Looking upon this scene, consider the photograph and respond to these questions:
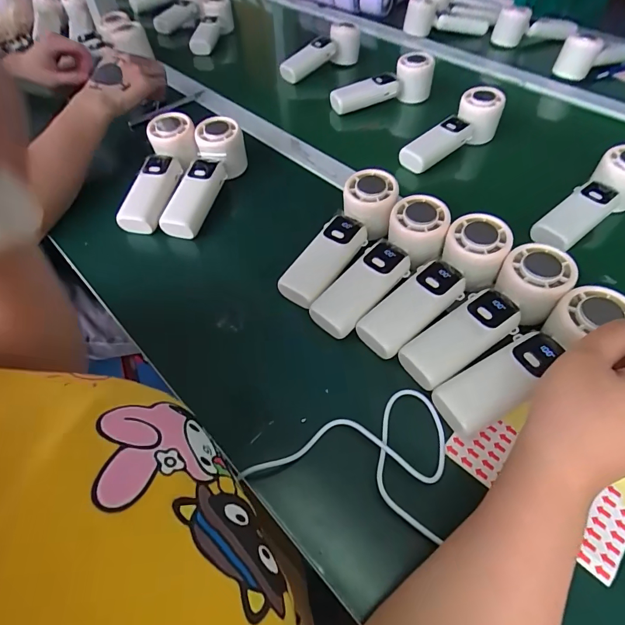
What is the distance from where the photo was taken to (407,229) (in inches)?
14.22

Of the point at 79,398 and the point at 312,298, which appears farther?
the point at 312,298

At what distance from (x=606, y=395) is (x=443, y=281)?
16.0 centimetres

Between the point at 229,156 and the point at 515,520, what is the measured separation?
455 mm

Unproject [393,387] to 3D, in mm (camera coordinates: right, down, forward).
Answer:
(67, 62, 317)

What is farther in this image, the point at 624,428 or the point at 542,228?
the point at 542,228

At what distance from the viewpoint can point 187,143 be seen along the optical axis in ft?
1.528

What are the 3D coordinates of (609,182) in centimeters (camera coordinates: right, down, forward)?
(33.2, -14.5, 43.0)

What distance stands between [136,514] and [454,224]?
1.087 ft

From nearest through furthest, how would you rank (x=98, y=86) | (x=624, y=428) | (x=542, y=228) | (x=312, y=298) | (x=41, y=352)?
1. (x=624, y=428)
2. (x=41, y=352)
3. (x=312, y=298)
4. (x=542, y=228)
5. (x=98, y=86)

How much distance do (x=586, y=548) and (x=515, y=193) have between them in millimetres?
565

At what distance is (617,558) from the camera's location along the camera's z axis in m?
0.247

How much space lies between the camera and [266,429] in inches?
11.76

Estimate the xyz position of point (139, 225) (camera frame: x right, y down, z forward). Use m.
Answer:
(-0.192, -0.097, 0.427)

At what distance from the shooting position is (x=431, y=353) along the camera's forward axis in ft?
1.031

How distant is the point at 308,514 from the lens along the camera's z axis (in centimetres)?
30.2

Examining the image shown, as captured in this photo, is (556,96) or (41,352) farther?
(556,96)

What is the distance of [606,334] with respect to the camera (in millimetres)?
225

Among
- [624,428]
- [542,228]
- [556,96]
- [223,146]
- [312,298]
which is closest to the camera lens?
[624,428]

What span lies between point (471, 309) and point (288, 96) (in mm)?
598

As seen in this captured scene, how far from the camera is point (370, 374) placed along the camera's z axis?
329 mm

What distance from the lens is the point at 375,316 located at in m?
0.341

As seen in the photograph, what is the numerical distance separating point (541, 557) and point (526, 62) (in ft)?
3.172
